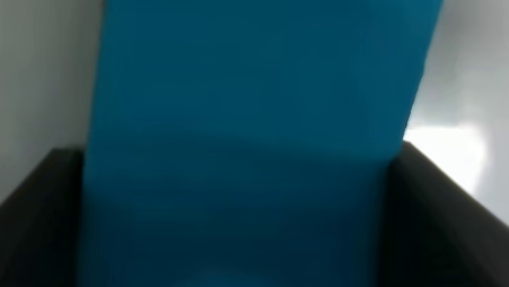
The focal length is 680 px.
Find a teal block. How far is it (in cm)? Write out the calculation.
Location: (286, 28)
Edge pixels: (103, 21), (426, 54)
Apparent span = √((426 - 103)² + (54 - 21)²) = 325 px
True span ≈ 5.0 cm
Depth = focal length × true span / apparent span = 680 × 5.0 / 325 = 10.5 cm
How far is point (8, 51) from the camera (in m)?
0.116
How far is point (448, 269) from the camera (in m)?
0.093
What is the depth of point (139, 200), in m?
0.110
